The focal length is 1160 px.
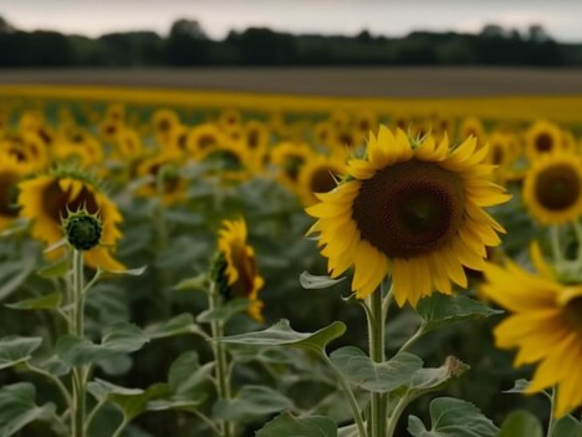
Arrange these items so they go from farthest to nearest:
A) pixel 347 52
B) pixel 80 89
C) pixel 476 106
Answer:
pixel 347 52, pixel 80 89, pixel 476 106

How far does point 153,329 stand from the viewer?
389cm

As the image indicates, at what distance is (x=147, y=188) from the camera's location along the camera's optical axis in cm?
676

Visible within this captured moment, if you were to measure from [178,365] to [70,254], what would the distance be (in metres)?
0.62

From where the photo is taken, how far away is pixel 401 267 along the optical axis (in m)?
2.38

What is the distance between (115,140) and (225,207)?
429 centimetres

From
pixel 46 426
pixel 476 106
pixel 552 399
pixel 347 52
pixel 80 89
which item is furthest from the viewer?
pixel 347 52

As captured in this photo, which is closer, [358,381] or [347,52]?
[358,381]

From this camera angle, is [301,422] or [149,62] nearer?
[301,422]

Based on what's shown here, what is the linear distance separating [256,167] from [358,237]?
5.63m

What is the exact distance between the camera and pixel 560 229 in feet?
21.0

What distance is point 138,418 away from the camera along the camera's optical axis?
5031 mm

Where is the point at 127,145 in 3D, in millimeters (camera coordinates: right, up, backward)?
(-1280, 574, -9124)

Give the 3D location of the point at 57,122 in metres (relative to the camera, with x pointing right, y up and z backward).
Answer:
(-4.00, 1.64, -19.98)

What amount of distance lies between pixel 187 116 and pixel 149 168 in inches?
639

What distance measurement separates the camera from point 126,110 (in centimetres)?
2501

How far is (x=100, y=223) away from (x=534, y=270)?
2115 millimetres

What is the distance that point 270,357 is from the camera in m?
3.23

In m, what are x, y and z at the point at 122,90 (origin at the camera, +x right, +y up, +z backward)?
(-5.05, 3.84, -34.96)

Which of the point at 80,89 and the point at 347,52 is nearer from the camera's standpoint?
the point at 80,89

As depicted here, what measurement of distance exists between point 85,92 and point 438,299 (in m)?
31.4

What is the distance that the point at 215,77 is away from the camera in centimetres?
3925

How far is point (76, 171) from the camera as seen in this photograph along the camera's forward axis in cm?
357
